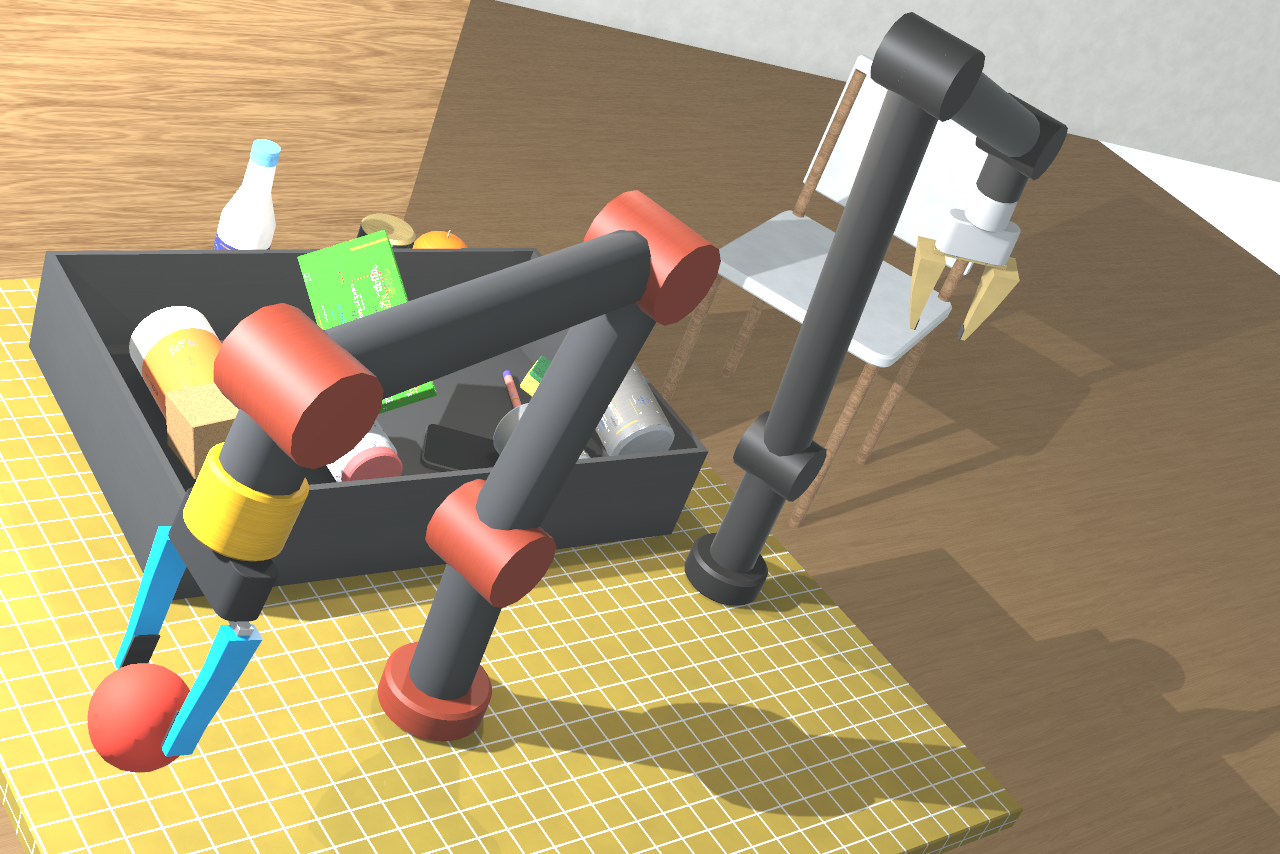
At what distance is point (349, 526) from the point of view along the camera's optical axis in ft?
5.500

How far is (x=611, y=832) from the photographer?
1.565 meters

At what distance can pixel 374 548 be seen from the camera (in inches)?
67.56

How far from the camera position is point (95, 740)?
1.255 meters

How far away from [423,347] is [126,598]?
0.544 metres

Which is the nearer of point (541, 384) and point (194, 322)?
point (541, 384)

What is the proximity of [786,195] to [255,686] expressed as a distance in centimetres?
379.5

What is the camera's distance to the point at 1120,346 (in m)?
5.098

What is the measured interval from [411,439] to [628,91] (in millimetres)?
3619

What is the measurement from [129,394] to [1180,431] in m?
3.695

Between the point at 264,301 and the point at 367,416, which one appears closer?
the point at 367,416

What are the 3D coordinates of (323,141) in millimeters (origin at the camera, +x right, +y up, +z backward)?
(-439, 396, -2424)

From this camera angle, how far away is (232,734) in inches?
59.32

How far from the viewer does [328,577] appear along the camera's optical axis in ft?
5.602

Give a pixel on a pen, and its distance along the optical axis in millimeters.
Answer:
[511,388], 2074 millimeters

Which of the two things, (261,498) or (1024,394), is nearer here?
(261,498)

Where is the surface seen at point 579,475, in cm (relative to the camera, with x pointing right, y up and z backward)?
(-6.3, -5.0, -181.2)

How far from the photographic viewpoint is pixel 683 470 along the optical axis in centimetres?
190.1
